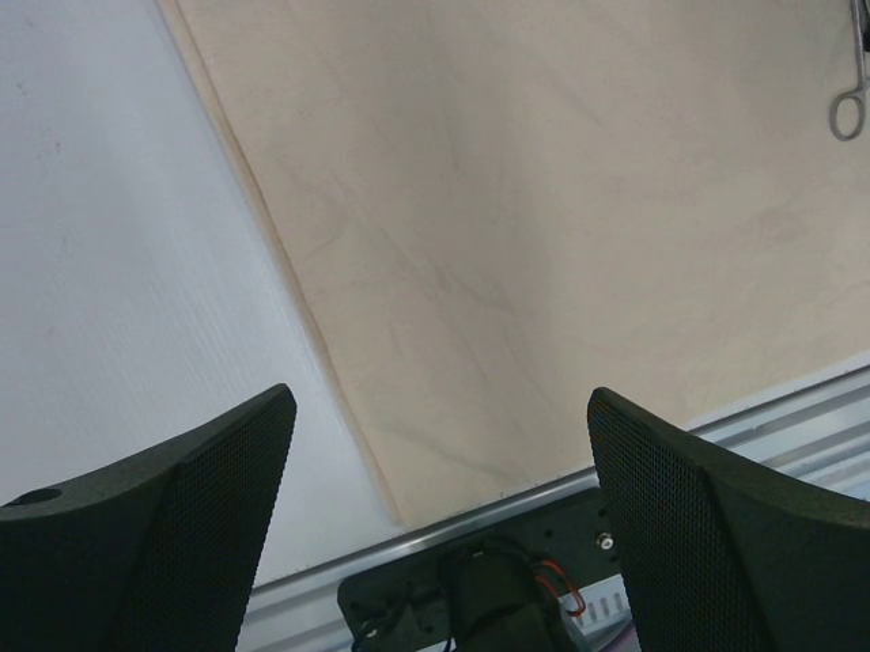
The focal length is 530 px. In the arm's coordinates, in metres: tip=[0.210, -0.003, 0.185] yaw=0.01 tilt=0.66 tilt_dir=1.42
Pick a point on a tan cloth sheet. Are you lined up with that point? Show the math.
Tan cloth sheet: pixel (530, 203)
Where the gripper would land if lowered vertically: (406, 302)
Gap right in the image ≈ 0.074 m
Gap up in the image ≈ 0.058 m
Image right, in the arm's axes = (cos(yaw), sin(yaw)) = (cos(0.01), sin(0.01)) = (1.000, 0.010)
Image up, in the arm's axes = (-sin(yaw), cos(yaw)) = (-0.010, 1.000)
Move = gap right × image right + gap up × image up = 0.074 × (1.000, 0.010) + 0.058 × (-0.010, 1.000) = (0.073, 0.059) m
Goal = tip + move = (0.210, -0.003) + (0.073, 0.059) = (0.283, 0.056) m
Length of the move = √(0.073² + 0.059²) = 0.094 m
Lined up (within 0.02 m)? 0.094 ≥ 0.02, so no
